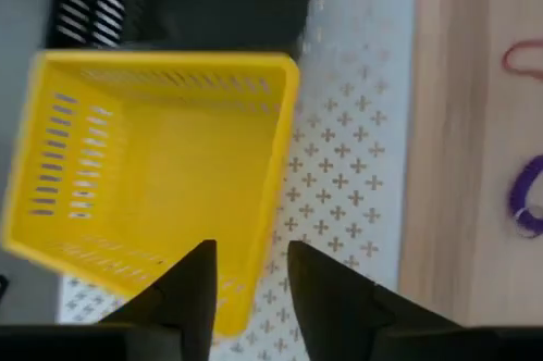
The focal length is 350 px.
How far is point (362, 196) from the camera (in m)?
0.17
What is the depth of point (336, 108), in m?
0.18
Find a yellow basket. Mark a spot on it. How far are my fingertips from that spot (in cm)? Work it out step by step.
Where the fingertips would meet: pixel (255, 259), depth: about 11.0 cm
Yellow basket: pixel (148, 165), depth: about 23.3 cm
Ahead = object depth - fingertip depth = 23.3 - 11.0 = 12.3 cm
Right of the fingertips: about -5.9 cm
Down from the fingertips: about -4.0 cm
Distance = sqrt(ahead^2 + right^2 + down^2) = sqrt(12.3^2 + (-5.9)^2 + (-4.0)^2) = 14.2 cm
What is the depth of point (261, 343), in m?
0.19
